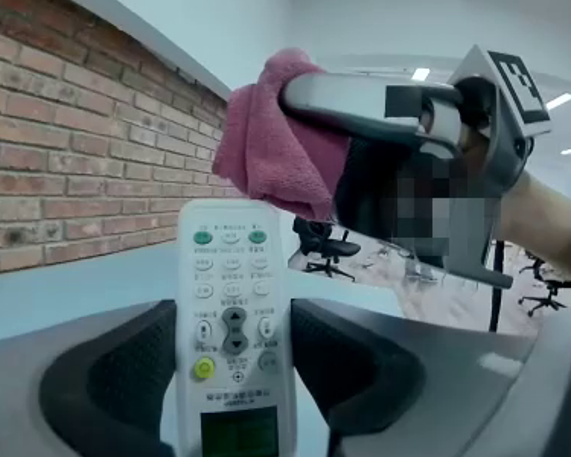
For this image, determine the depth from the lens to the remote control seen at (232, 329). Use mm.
87 mm
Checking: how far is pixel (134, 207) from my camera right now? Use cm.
62.4 cm
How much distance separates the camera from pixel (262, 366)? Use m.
0.087 m
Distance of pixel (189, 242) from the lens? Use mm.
90 mm
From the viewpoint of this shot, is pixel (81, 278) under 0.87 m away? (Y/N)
Y
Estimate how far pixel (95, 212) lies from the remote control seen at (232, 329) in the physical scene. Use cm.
63.8 cm
